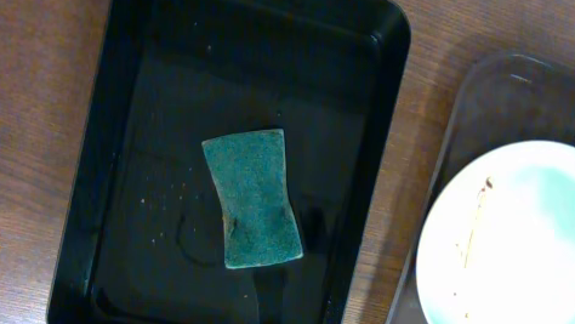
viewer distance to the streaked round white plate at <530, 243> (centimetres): 32.1
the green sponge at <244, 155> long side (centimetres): 8.9
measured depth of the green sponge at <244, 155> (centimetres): 26.2
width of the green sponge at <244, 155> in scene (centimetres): 4.6
